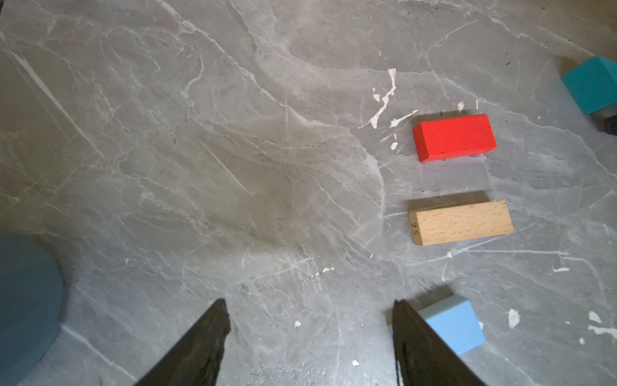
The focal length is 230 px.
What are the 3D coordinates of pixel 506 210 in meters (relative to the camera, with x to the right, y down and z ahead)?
(0.154, 0.013, 0.181)

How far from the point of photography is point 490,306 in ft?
0.596

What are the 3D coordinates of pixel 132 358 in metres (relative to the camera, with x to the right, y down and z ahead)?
(-0.125, 0.110, 0.166)

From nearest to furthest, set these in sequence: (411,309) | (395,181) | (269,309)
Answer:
(411,309), (269,309), (395,181)

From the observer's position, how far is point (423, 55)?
0.216 m

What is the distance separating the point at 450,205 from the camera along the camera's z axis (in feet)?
0.637

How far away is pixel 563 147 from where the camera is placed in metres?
0.206

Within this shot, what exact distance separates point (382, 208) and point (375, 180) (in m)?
0.023

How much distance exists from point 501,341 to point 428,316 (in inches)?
2.55

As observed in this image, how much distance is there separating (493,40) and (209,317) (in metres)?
0.316

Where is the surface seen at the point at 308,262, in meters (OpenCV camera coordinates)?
(0.000, 0.051, 0.181)

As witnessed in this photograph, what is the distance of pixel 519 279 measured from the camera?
186mm

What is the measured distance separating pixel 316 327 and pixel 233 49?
0.765 ft

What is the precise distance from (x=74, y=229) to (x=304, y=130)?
195 millimetres

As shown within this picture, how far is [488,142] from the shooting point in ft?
0.621

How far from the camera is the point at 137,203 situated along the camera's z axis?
0.182 metres

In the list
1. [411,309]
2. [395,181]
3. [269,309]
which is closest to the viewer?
[411,309]

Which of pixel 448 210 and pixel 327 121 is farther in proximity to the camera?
pixel 327 121

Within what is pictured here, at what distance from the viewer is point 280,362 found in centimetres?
17.0

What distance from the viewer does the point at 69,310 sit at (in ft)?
0.552

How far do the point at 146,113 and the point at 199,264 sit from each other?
129 mm

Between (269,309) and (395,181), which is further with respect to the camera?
(395,181)

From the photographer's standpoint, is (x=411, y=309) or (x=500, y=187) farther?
(x=500, y=187)
